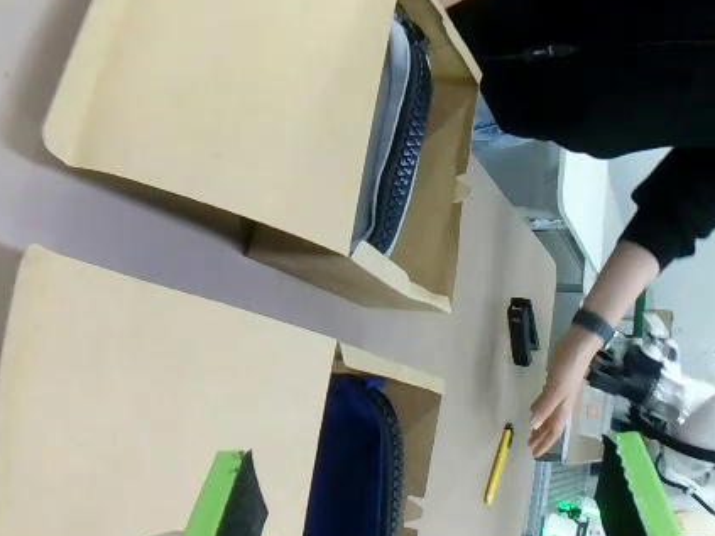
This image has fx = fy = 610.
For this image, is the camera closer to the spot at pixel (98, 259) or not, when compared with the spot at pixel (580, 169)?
yes
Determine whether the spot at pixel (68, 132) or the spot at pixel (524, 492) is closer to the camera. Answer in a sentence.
Weighing the spot at pixel (68, 132) against the spot at pixel (524, 492) for camera distance, the nearer is the spot at pixel (68, 132).
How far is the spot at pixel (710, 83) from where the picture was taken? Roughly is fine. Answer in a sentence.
In this image, the depth of the spot at pixel (710, 83) is roughly 59 cm.
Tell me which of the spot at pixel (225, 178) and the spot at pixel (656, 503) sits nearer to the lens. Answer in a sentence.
Depth-wise, of the spot at pixel (225, 178) and the spot at pixel (656, 503), the nearer is the spot at pixel (656, 503).
